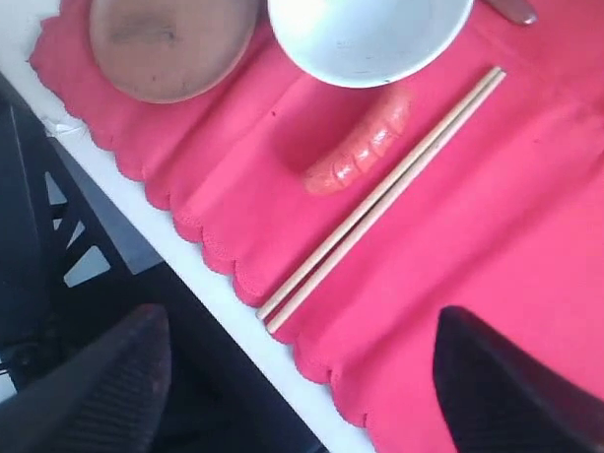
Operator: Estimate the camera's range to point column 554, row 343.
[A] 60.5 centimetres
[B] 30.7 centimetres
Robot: B
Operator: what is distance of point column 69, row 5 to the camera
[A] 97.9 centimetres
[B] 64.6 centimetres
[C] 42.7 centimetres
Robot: C
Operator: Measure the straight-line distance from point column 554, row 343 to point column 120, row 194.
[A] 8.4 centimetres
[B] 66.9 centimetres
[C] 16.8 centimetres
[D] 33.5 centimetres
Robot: D
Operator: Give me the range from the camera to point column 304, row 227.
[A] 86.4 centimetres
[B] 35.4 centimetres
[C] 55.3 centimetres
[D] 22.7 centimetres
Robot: B
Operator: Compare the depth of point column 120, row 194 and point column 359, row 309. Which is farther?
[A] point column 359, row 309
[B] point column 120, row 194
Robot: B
